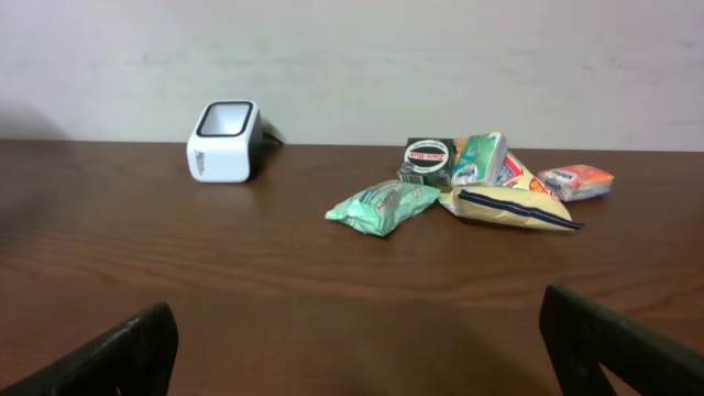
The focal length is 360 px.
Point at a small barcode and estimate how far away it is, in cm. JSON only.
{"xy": [414, 179], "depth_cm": 44.1}
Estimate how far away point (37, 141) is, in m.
0.687
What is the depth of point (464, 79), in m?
0.543
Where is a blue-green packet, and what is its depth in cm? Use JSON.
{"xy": [394, 199], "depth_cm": 41.0}
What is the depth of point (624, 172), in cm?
51.0
